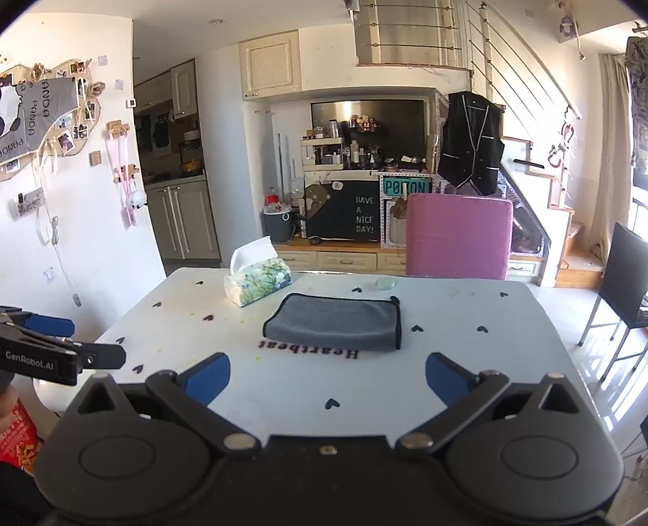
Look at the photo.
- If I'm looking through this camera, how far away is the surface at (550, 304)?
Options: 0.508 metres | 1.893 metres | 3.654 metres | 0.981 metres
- 1.893 metres
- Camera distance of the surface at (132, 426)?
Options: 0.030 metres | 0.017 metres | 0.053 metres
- 0.053 metres
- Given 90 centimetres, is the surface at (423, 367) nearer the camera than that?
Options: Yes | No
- Yes
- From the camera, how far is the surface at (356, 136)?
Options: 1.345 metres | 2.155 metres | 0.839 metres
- 2.155 metres
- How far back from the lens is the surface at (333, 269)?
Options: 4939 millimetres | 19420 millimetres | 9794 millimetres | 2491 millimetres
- 2491 millimetres
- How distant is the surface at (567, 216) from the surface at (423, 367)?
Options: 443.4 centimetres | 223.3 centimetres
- 223.3 centimetres
